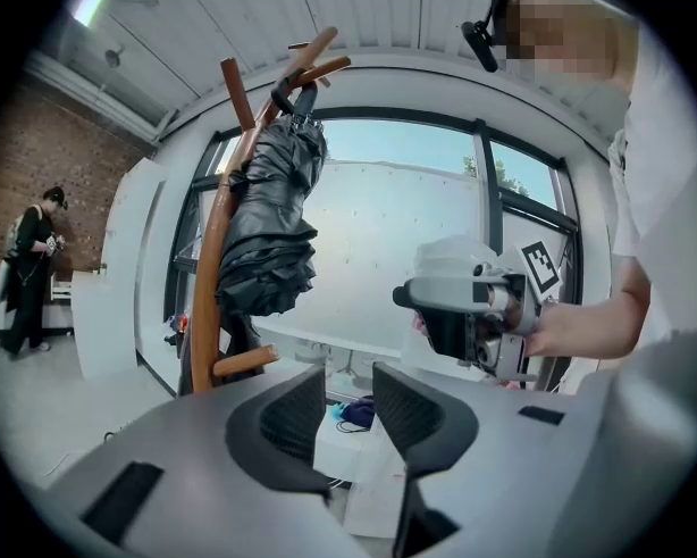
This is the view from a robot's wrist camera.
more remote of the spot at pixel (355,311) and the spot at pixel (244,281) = the spot at pixel (355,311)
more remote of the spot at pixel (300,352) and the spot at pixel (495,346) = the spot at pixel (300,352)
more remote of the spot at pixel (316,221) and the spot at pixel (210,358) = the spot at pixel (316,221)
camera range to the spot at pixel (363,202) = 1.05 meters
